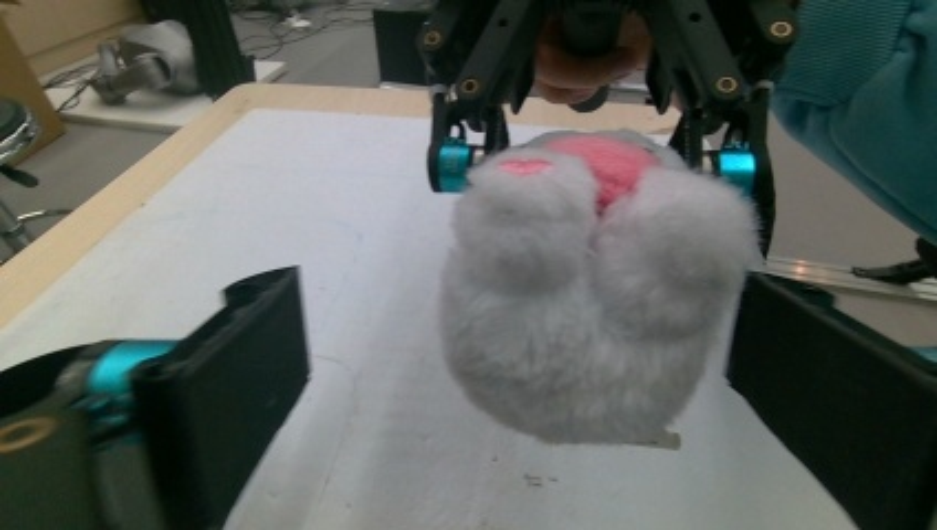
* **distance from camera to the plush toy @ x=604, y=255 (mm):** 72
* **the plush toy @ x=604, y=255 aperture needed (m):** 0.05
